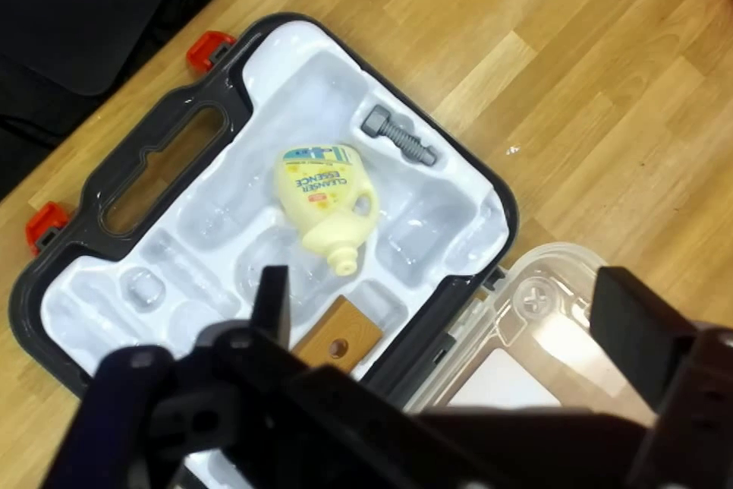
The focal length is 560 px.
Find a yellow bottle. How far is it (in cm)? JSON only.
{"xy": [328, 203], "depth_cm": 32.6}
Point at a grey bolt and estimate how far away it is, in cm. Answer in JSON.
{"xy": [398, 137], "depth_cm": 36.9}
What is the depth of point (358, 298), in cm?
36.0
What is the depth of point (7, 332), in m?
0.37
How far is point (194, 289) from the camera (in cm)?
35.1
